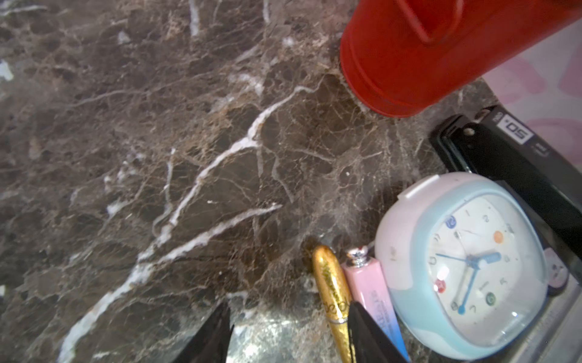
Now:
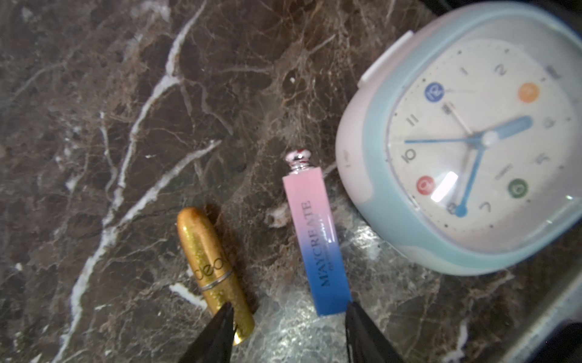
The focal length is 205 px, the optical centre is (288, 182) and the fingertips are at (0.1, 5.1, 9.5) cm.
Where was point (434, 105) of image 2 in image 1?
[449, 230]
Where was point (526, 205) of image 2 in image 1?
[494, 311]
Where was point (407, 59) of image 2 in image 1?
[443, 198]
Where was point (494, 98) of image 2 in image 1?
[481, 235]
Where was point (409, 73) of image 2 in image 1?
[446, 210]
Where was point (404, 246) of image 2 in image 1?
[422, 330]
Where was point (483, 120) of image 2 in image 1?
[475, 248]
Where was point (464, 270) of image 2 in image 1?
[459, 355]
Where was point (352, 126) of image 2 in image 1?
[401, 231]
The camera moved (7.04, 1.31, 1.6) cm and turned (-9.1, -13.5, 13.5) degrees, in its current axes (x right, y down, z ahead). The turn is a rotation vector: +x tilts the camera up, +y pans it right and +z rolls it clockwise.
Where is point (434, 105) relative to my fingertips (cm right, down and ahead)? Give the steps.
In image 1: (449, 230)
Lens distortion: small
Without the rotation = (449, 230) rotated by (9.1, 13.5, -13.5) degrees = (549, 150)
Shift in x = 549 - 434 = 115 px
Pixels from centre = 549 - 288 = 261 px
Depth = (focal length * move right - pixels from centre * move ahead) / shift = (205 * 7.04 - 261 * 1.6) / 115 = (1443.2 - 417.6) / 115 = 1025.6 / 115 = 8.9 cm
Right of the camera ~ 6.3 cm
Down from the camera ~ -3.1 cm
Offset = (right, down, depth) - fingertips = (6.3, -3.1, 8.9) - (0.1, 5.1, 9.5) = (6.2, -8.2, -0.6) cm
Between the fingers? no
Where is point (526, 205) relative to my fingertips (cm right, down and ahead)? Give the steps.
In image 1: (494, 311)
Lens distortion: small
Without the rotation = (494, 311) rotated by (9.1, 13.5, -13.5) degrees = (630, 236)
Shift in x = 630 - 526 = 104 px
Pixels from centre = 630 - 288 = 342 px
Depth = (focal length * move right - pixels from centre * move ahead) / shift = (205 * 7.04 - 342 * 1.6) / 104 = (1443.2 - 547.2) / 104 = 896 / 104 = 8.6 cm
Right of the camera = (x - centre x) * depth / focal length = (526 - 288) * 8.6 / 205 = 10.0 cm
Down from the camera = (y - centre y) * depth / focal length = (205 - 182) * 8.6 / 205 = 1.0 cm
Offset = (right, down, depth) - fingertips = (10.0, 1.0, 8.6) - (0.1, 5.1, 9.5) = (9.9, -4.1, -0.9) cm
Between the fingers? no
